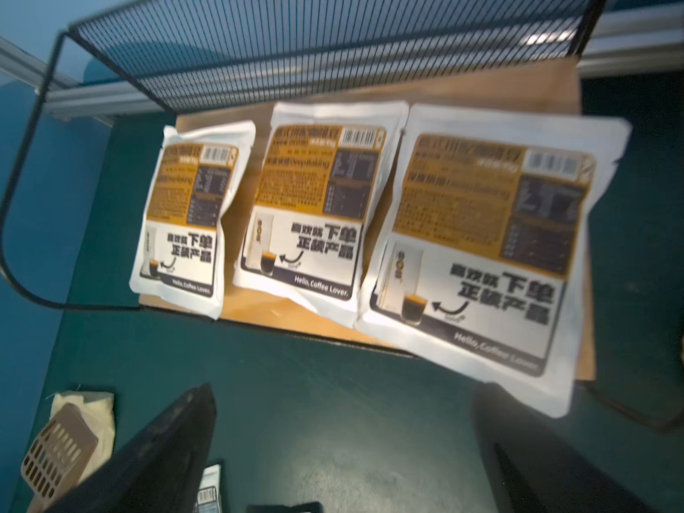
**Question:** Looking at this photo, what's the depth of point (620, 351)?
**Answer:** 256 millimeters

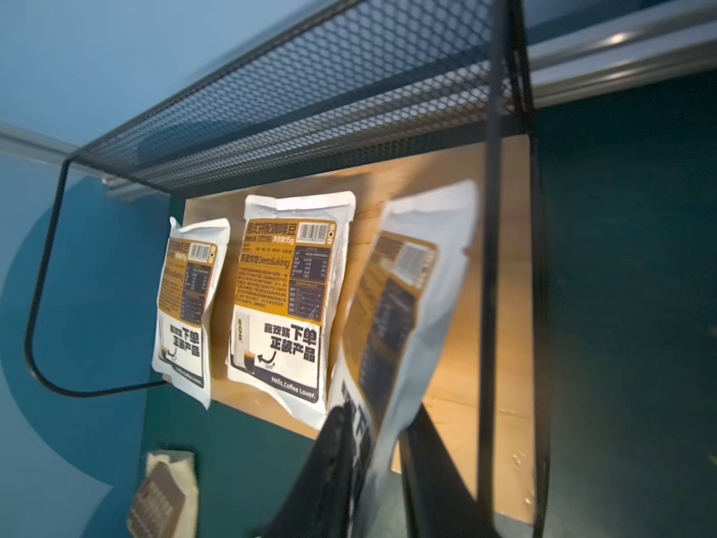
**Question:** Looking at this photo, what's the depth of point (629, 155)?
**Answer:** 234 millimeters

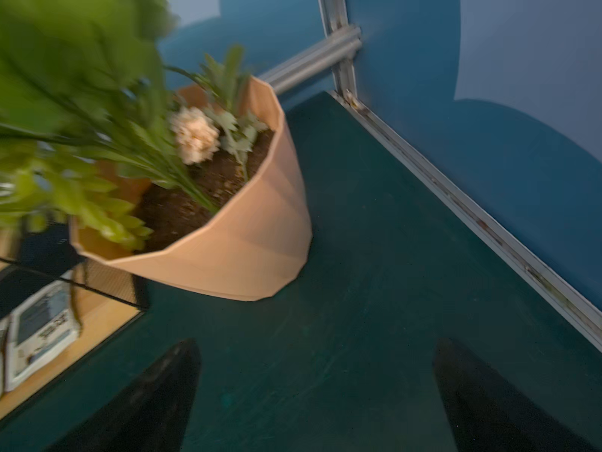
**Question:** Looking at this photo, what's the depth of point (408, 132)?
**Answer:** 419 millimeters

